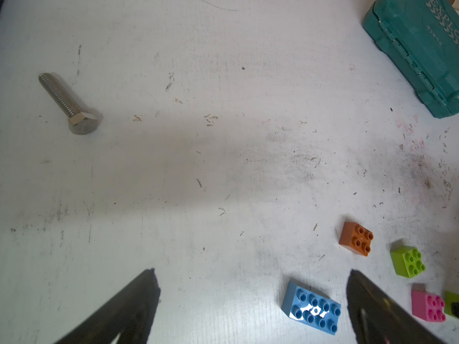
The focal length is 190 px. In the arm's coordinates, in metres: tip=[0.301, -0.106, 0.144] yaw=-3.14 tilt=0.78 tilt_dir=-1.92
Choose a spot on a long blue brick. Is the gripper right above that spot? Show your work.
Long blue brick: pixel (311, 308)
Going straight down, the gripper lands at: (214, 249)
Offset right in the image ≈ 0.112 m
Offset up in the image ≈ -0.063 m
Image right, in the arm's axes = (cos(yaw), sin(yaw)) = (cos(-3.14), sin(-3.14)) = (-1.000, -0.002)
Image up, in the arm's axes = (-sin(yaw), cos(yaw)) = (0.002, -1.000)
Move = offset right × image right + offset up × image up = 0.112 × (-1.000, -0.002) + (-0.063) × (0.002, -1.000) = (-0.112, 0.063) m
Goal = tip + move = (0.301, -0.106) + (-0.112, 0.063) = (0.189, -0.043) m
Length of the move = √((-0.112)² + 0.063²) = 0.129 m
Lined up (within 0.02 m)? 0.129 ≥ 0.02, so no
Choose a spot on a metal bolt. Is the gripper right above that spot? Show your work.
Metal bolt: pixel (70, 102)
Going straight down, the gripper lands at: (214, 249)
Offset right in the image ≈ -0.152 m
Offset up in the image ≈ 0.137 m
Image right, in the arm's axes = (cos(yaw), sin(yaw)) = (cos(-3.14), sin(-3.14)) = (-1.000, -0.002)
Image up, in the arm's axes = (-sin(yaw), cos(yaw)) = (0.002, -1.000)
Move = offset right × image right + offset up × image up = -0.152 × (-1.000, -0.002) + 0.137 × (0.002, -1.000) = (0.152, -0.137) m
Goal = tip + move = (0.301, -0.106) + (0.152, -0.137) = (0.453, -0.243) m
Length of the move = √(0.152² + (-0.137)²) = 0.205 m
Lined up (within 0.02 m)? 0.205 ≥ 0.02, so no
